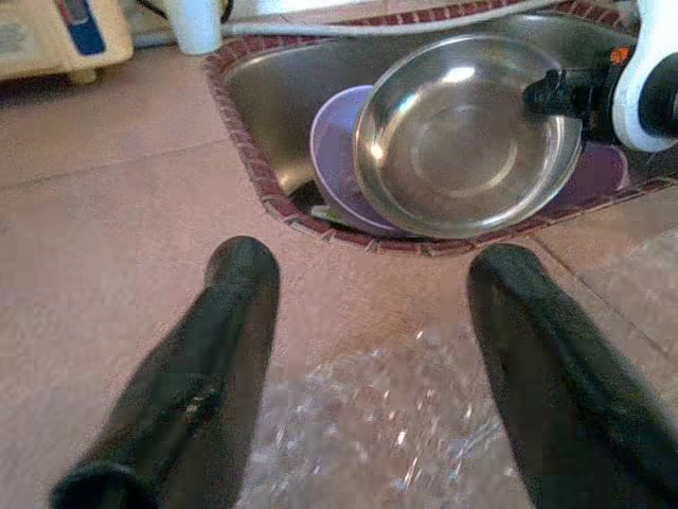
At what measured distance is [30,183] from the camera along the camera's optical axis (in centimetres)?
22.3

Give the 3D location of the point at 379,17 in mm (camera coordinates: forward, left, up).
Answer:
(444, -40, 249)

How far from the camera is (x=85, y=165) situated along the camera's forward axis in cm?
23.6

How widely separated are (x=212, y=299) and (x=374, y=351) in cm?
8.2

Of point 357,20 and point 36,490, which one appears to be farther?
point 357,20

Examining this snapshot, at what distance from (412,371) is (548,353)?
0.074 meters

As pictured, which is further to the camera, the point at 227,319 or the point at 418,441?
the point at 418,441

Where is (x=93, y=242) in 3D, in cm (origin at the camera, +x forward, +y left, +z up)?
(19.1, 11.2, 0.6)

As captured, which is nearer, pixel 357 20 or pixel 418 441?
pixel 418 441

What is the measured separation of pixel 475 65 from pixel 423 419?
26.6 cm

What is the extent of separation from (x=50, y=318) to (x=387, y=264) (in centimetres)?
13.2

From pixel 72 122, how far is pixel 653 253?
33.5 centimetres

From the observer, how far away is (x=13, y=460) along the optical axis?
0.404 ft

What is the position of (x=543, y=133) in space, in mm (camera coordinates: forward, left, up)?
(278, -133, 80)

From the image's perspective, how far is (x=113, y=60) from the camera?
29.6 cm

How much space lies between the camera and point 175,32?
13.98 inches

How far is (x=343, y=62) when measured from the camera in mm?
426

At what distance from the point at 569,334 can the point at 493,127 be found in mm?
263

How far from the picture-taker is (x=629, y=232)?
0.189 m

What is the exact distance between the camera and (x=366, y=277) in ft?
0.567

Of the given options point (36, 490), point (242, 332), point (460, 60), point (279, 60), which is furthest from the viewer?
point (279, 60)

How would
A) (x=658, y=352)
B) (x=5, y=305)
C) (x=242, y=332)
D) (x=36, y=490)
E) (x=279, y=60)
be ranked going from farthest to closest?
(x=279, y=60)
(x=5, y=305)
(x=658, y=352)
(x=36, y=490)
(x=242, y=332)

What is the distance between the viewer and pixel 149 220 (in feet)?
0.662
